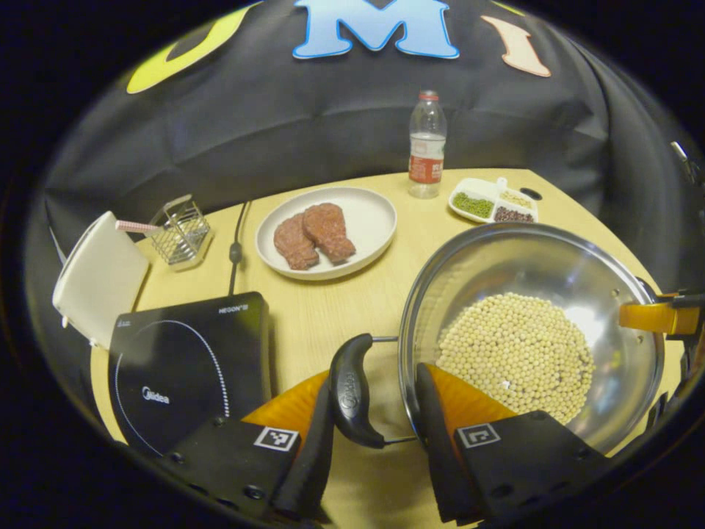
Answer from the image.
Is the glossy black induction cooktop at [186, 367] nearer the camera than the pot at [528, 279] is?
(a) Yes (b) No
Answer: (a)
